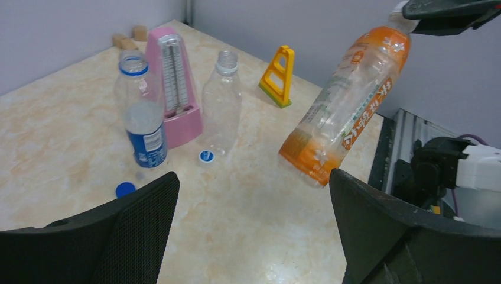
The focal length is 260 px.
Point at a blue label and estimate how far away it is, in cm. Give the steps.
Pixel: (150, 143)
Edges: (134, 150), (167, 143)
Apparent size = sqrt((167 - 134)^2 + (150 - 143)^2) = 34 px
True size ≈ 4.5 cm
Distance from the camera = focal length * true size / apparent size = 260 * 4.5 / 34 = 34.4 cm
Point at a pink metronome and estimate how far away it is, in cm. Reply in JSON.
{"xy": [166, 48], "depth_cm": 38.0}
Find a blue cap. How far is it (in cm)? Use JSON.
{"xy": [122, 187], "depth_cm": 40.5}
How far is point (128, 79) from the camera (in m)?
0.279
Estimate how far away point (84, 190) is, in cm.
40.2
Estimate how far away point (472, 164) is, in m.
0.376
